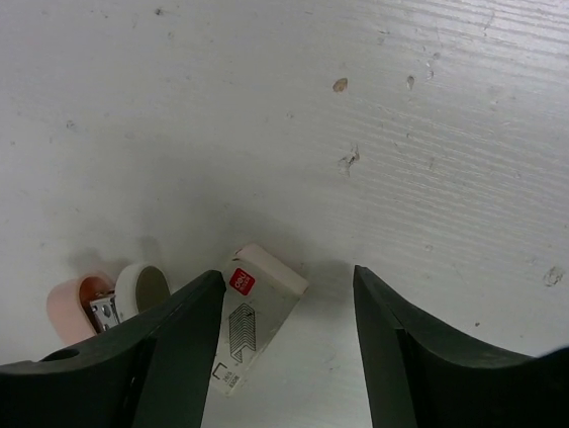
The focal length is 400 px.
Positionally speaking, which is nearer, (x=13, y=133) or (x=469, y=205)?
(x=469, y=205)

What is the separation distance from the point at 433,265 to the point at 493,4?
3.64 inches

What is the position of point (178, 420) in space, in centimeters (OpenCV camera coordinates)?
(-2.5, 4.9, 9.4)

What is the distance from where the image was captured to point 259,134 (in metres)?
0.150

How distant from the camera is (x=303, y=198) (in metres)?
0.154

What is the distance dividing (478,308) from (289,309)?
76 mm

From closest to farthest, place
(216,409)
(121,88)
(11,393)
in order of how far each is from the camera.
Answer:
(11,393), (121,88), (216,409)

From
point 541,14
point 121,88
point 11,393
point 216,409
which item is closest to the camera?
point 11,393

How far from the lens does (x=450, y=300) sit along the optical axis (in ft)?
0.506

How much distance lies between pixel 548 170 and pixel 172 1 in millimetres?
147

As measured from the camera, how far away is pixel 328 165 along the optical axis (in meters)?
0.149

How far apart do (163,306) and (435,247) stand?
0.101 metres

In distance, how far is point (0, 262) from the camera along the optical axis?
0.595 ft

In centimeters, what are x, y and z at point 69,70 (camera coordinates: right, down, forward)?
(-8.2, -5.5, 15.6)

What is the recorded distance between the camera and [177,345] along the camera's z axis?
95 millimetres

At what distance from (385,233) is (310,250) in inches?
1.17

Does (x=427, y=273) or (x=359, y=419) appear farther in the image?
(x=359, y=419)

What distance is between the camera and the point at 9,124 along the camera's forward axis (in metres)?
0.165

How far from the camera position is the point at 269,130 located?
0.490 feet

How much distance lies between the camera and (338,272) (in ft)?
0.519

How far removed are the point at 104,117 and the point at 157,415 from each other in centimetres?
11.8

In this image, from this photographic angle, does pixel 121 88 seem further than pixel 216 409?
No

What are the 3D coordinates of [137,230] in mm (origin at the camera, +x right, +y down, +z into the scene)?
(-60, 7, 167)
